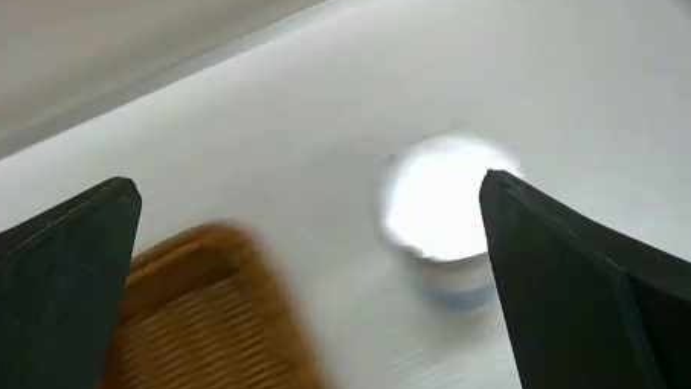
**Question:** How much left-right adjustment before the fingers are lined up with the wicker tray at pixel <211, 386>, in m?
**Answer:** Should be 0.068 meters left.

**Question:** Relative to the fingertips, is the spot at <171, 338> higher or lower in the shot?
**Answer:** In the shot, the spot at <171, 338> appears lower than the fingertips.

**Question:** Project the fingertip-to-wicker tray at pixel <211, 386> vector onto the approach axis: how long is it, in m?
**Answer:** 0.028 meters along the approach axis.

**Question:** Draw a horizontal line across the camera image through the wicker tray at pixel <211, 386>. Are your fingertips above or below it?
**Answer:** In the camera image, the fingertips are above the wicker tray at pixel <211, 386>.

